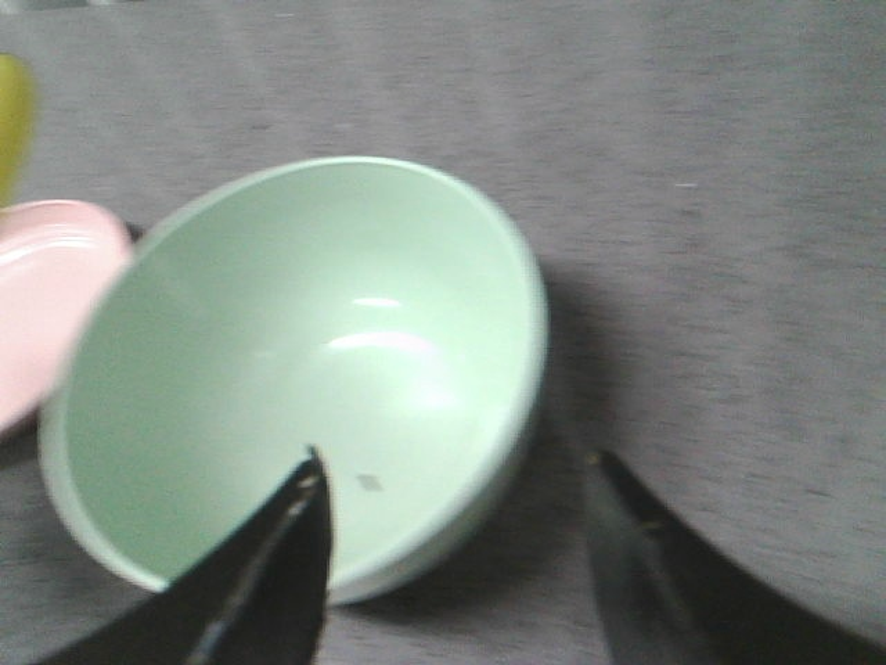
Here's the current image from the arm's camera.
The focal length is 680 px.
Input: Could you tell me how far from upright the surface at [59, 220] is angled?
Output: 37 deg
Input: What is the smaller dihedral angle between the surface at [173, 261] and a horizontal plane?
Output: 70 deg
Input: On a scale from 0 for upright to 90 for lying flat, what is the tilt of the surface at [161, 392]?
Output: 30 deg
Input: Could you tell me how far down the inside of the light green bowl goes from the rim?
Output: 8.1 centimetres
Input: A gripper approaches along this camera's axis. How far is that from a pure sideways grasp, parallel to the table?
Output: 52 deg
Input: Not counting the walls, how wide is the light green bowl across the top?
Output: 18.7 centimetres
